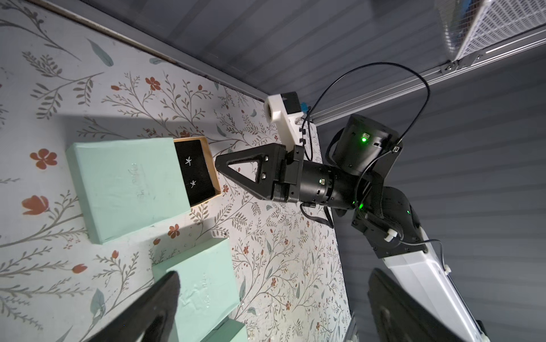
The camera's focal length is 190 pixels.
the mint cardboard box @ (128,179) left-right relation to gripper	left
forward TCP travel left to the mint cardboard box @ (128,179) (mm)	110
